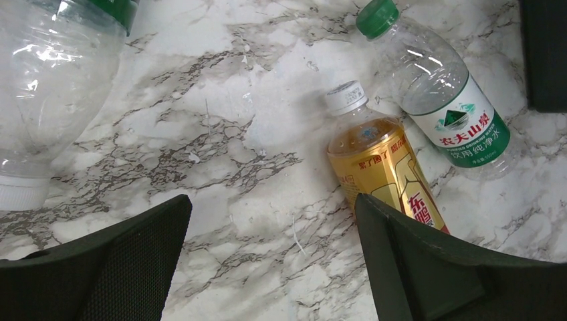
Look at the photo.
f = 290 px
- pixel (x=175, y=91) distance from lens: 21 centimetres
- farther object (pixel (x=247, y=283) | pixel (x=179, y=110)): pixel (x=247, y=283)
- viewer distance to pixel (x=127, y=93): 20 centimetres
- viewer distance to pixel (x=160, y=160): 21 centimetres
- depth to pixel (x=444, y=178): 35 centimetres
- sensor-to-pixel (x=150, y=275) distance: 10 centimetres
